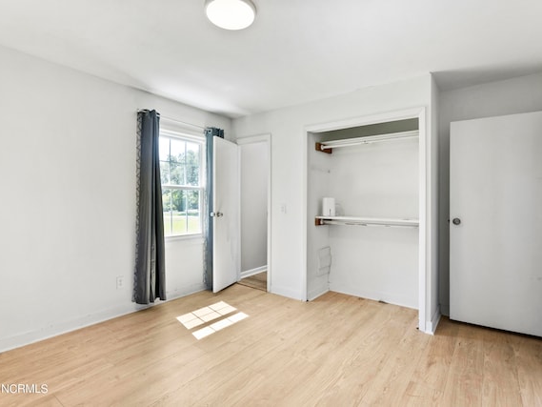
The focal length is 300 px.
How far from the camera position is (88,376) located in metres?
2.10

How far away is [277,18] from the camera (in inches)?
77.4

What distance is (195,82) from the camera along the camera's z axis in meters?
3.05

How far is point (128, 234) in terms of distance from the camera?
3.23 m

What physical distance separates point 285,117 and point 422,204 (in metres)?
1.96

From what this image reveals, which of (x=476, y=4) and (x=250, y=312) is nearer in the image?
(x=476, y=4)

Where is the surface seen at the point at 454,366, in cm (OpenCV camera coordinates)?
(135, 120, 225)

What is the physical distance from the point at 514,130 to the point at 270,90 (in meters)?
2.36

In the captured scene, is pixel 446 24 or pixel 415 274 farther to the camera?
pixel 415 274

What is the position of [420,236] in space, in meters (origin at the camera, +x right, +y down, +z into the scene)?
(1.42, 0.32, 2.90)

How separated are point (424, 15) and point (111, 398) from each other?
10.2 feet

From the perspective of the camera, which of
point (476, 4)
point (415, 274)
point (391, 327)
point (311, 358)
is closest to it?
point (476, 4)

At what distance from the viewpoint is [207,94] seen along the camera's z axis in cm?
342

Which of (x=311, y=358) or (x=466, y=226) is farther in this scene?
(x=466, y=226)

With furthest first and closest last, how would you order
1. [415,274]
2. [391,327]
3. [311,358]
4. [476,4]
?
[415,274] > [391,327] > [311,358] > [476,4]

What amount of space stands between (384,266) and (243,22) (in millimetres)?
3035

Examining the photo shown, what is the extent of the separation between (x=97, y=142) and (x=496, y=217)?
390cm

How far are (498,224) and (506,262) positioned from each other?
355 millimetres

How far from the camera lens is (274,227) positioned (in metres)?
4.00

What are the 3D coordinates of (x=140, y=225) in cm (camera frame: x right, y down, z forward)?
(-140, 24, 325)

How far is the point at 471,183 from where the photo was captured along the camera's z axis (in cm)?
297

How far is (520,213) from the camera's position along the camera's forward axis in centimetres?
277

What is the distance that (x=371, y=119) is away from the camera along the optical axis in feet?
10.5
